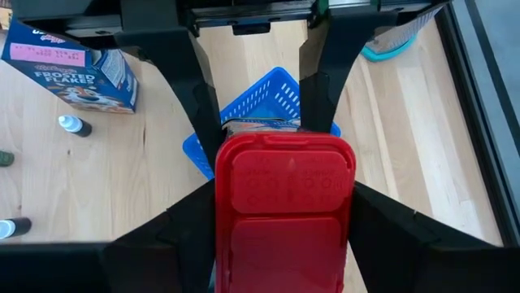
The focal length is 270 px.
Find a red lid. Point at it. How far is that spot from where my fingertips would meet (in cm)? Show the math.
Where the fingertips would meet: pixel (284, 191), depth ≈ 10.9 cm
Red lid: pixel (284, 176), depth ≈ 8.5 cm
Ahead = object depth - fingertip depth = 8.5 - 10.9 = -2.4 cm
Right of the fingertips ≈ -0.2 cm
Down from the fingertips ≈ -0.9 cm
Distance = √(ahead² + right² + down²) = √((-2.4)² + (-0.2)² + (-0.9)²) = 2.6 cm
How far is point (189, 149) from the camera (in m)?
0.284
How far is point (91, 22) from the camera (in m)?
0.107
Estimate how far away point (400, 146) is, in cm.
38.7
